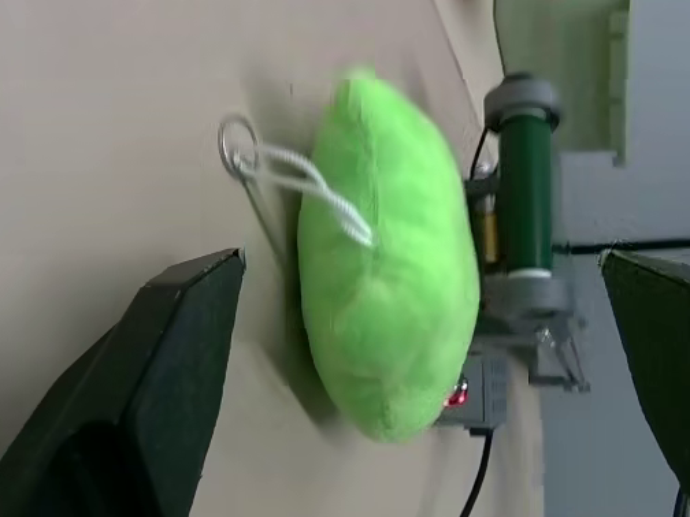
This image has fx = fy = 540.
### Which of the surface at (358, 350) and the surface at (212, 293) is at the front, depth-wise?
surface at (212, 293)

### Under 20 centimeters from the camera, the surface at (296, 416)? (yes/no)
yes

### When you look at this picture and think about how far things are from the camera, which would you say is nearer, the surface at (41, 140) or the surface at (82, 371)?
surface at (82, 371)

